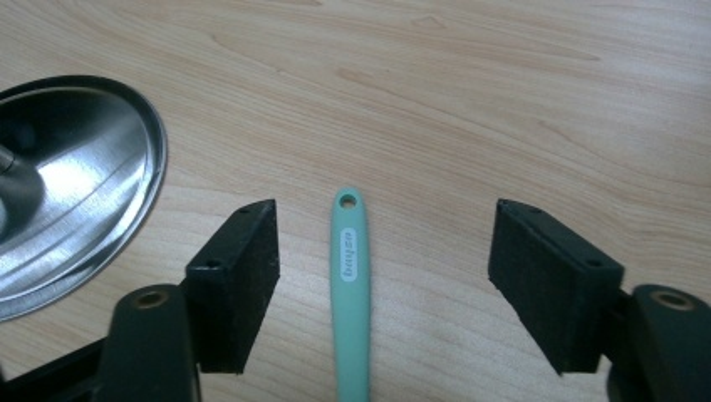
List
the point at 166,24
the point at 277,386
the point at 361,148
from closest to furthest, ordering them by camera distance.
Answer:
the point at 277,386, the point at 361,148, the point at 166,24

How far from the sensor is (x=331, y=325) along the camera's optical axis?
155mm

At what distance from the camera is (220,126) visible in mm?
204

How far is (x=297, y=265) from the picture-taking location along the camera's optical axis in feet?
0.55

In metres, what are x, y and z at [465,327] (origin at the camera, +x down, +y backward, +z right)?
(0.053, -0.153, 0.046)

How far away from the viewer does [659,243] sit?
0.538 ft

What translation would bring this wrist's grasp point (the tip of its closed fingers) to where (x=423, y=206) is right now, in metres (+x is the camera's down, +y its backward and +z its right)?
(-0.004, -0.066, 0.025)

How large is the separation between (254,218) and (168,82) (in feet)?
0.58

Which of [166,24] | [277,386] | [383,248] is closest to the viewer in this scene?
[277,386]

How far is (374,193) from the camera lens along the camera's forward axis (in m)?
0.18

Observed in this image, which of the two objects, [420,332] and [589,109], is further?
[589,109]

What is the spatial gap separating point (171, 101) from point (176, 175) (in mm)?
53

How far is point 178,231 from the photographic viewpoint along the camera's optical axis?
0.582 feet

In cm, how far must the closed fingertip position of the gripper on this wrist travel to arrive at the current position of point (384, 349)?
6.7

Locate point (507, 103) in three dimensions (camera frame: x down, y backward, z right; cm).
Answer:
(-5.4, -20.2, 8.5)

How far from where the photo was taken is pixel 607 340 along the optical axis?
6.8cm

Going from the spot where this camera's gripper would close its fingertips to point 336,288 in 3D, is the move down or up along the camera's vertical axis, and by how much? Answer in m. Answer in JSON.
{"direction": "down", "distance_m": 0.031}

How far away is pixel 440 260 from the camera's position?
0.17 meters

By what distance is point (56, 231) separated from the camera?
0.588 feet

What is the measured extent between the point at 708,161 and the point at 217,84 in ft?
0.87

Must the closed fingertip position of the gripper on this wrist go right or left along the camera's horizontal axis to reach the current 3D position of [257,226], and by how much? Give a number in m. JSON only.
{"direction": "left", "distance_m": 0.031}

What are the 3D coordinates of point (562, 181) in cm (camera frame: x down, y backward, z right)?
(-0.9, -18.0, 10.3)

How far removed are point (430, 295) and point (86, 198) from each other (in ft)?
0.59

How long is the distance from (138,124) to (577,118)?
0.796ft

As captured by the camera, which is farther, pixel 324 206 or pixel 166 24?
pixel 166 24

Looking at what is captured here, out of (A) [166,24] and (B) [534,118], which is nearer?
(B) [534,118]

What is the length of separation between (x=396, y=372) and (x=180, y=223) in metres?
0.12
